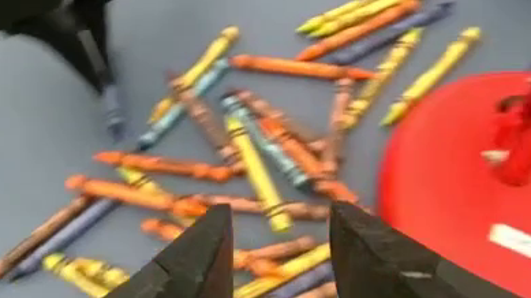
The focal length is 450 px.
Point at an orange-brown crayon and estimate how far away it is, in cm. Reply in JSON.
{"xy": [350, 34], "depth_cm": 30.3}
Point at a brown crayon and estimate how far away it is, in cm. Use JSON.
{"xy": [0, 267], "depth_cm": 26.6}
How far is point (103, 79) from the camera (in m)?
0.302
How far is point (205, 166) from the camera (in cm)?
27.5
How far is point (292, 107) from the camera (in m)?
0.290
